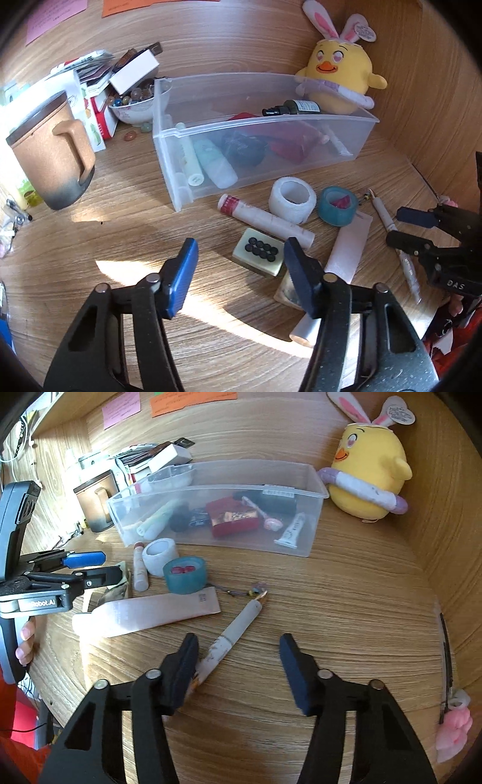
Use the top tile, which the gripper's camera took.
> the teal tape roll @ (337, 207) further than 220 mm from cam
No
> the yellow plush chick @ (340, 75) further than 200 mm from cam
Yes
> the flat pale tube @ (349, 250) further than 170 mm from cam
No
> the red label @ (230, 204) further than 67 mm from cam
Yes
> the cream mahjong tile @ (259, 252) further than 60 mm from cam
Yes
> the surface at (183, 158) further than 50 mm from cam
Yes
